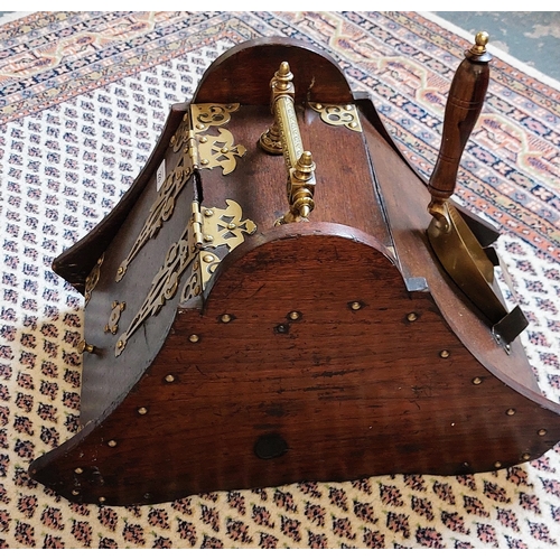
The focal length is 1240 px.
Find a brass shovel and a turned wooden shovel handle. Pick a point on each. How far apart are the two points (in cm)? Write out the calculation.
Brass shovel: at (448, 216), depth ≈ 97.9 cm
Turned wooden shovel handle: at (459, 118), depth ≈ 90.9 cm
Difference in the image plane ≈ 6.9 cm
Depth difference = 97.9 − 90.9 = 7.0 cm
Total distance = √(difference in the image plane² + depth difference²) = √(6.9² + 7.0²) = 9.8 cm
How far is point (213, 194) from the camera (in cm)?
93.2
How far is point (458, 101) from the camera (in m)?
0.903
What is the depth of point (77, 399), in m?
1.048
